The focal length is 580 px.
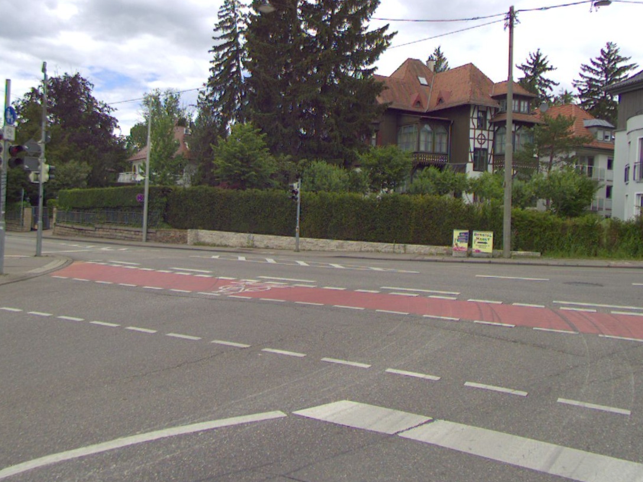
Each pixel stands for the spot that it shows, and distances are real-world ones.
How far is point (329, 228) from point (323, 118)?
1413 cm

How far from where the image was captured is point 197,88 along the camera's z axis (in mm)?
59068

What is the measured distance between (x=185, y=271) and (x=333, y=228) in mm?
16230

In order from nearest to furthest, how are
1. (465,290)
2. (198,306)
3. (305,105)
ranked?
(198,306), (465,290), (305,105)

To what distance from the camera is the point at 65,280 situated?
11.1m

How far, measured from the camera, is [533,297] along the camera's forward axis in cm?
1061

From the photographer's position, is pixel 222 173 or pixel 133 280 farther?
pixel 222 173

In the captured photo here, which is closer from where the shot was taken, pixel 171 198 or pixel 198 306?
pixel 198 306

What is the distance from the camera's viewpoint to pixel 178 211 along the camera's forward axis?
33246 millimetres

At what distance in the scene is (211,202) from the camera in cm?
3234

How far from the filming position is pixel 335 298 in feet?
32.6

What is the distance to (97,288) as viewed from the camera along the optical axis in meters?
10.3

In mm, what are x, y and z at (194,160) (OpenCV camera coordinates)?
(-15263, -9281, 68079)

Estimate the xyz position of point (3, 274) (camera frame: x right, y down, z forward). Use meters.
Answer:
(-6.71, 0.70, 11.56)

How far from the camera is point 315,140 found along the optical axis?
138 ft

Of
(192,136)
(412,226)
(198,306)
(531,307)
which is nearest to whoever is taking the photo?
(198,306)

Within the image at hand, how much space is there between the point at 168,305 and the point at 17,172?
154ft

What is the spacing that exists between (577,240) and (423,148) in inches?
1107

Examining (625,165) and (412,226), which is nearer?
(412,226)

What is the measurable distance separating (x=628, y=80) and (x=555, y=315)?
37.1 metres

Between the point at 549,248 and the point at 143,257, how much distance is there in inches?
694

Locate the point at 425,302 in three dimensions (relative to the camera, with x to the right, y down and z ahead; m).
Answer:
(1.63, 0.93, 9.76)

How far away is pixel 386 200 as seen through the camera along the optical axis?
28.3 meters
